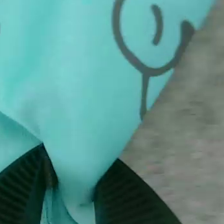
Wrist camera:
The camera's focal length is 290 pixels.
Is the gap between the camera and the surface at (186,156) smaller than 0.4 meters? Yes.
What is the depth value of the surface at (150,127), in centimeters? 15.9 centimeters.
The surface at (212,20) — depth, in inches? 5.5 inches.
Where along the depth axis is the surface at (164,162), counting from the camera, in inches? 6.9 inches.
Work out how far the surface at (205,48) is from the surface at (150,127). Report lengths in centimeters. 4.8 centimeters.
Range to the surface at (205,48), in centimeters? 14.6 centimeters.
